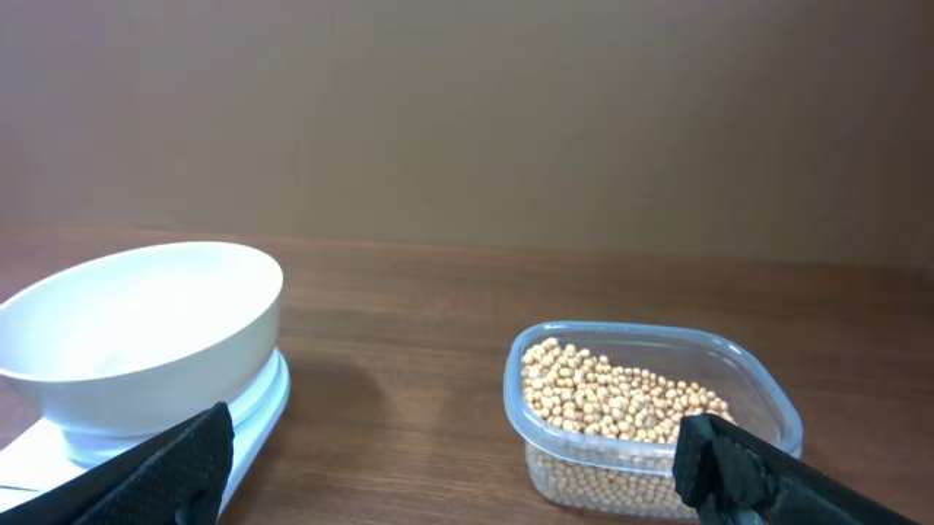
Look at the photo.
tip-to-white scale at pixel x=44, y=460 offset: Left: 25.3 cm, down: 15.5 cm, forward: 13.4 cm
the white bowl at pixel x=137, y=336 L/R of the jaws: Left
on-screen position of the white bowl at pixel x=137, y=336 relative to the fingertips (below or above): Above
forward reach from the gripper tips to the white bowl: 22.6 cm
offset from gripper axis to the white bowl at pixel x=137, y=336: Left: 24.7 cm, down: 12.7 cm
